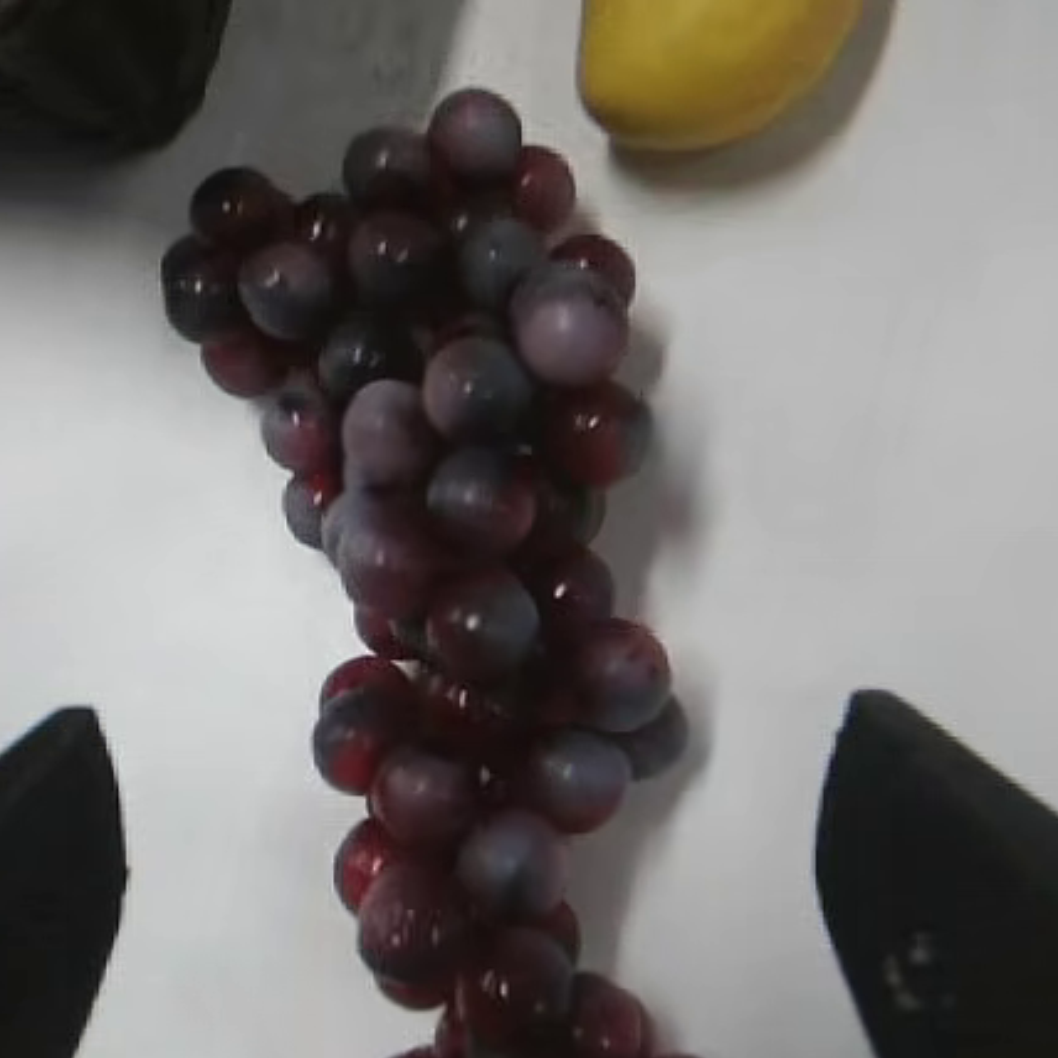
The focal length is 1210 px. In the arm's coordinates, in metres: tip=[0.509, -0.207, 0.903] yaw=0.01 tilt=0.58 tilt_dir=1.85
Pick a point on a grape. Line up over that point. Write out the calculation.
Grape: pixel (458, 621)
Going straight down, the gripper lands at: (554, 762)
Error right in the image ≈ -0.014 m
Error up in the image ≈ 0.023 m
Image right, in the arm's axes = (cos(yaw), sin(yaw)) = (cos(0.01), sin(0.01)) = (1.000, 0.010)
Image up, in the arm's axes = (-sin(yaw), cos(yaw)) = (-0.010, 1.000)
Move = error right × image right + error up × image up = -0.014 × (1.000, 0.010) + 0.023 × (-0.010, 1.000) = (-0.014, 0.023) m
Target = tip + move = (0.509, -0.207) + (-0.014, 0.023) = (0.495, -0.184) m
Length of the move = √((-0.014)² + 0.023²) = 0.027 m
Lined up before the move (within 0.02 m)? 0.027 ≥ 0.02, so no
